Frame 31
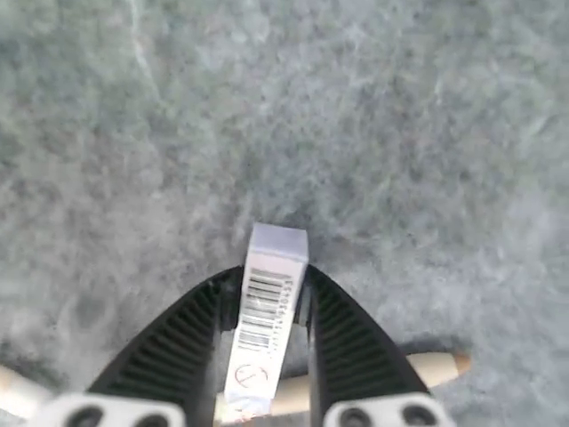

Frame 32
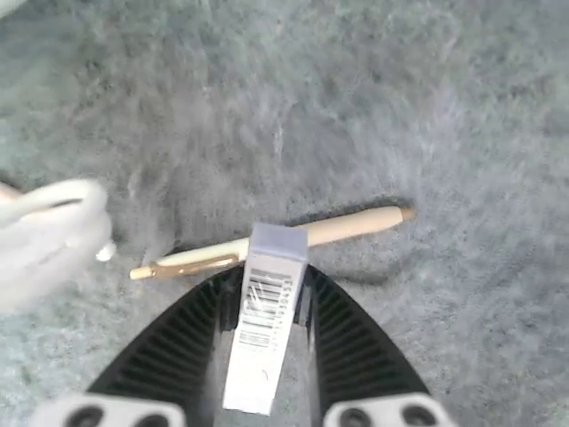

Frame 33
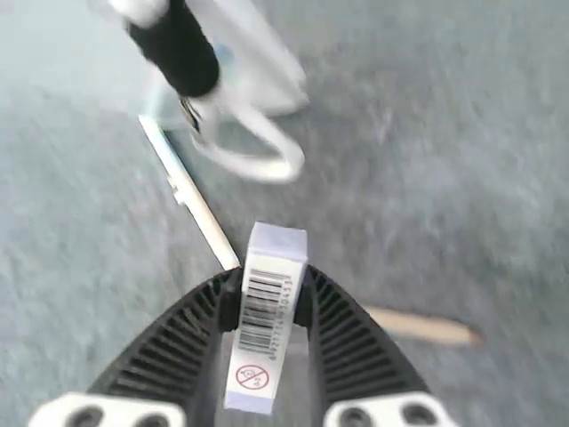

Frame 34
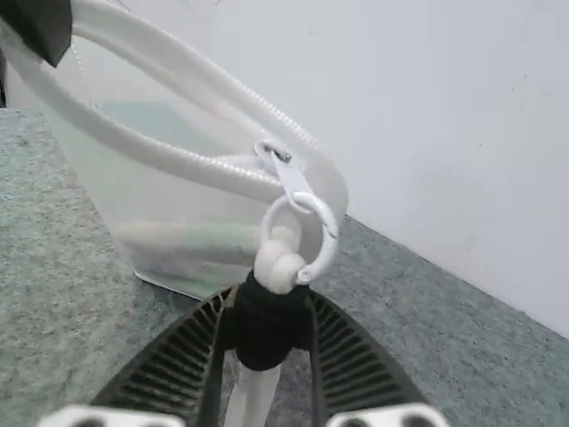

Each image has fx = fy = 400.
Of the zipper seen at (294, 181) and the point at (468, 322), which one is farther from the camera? The point at (468, 322).
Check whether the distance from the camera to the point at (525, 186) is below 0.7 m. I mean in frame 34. Yes.
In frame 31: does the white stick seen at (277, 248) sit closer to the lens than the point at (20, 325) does Yes.
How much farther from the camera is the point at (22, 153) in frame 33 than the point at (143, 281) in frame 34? 0.09 m.
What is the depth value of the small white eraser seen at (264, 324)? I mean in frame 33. 0.12 m.
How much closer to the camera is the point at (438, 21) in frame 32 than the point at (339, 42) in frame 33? 0.14 m.
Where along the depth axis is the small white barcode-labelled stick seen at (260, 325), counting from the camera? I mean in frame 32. 0.13 m.
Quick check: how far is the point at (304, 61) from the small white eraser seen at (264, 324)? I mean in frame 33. 0.24 m.
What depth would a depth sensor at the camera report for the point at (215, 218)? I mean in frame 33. 0.28 m.
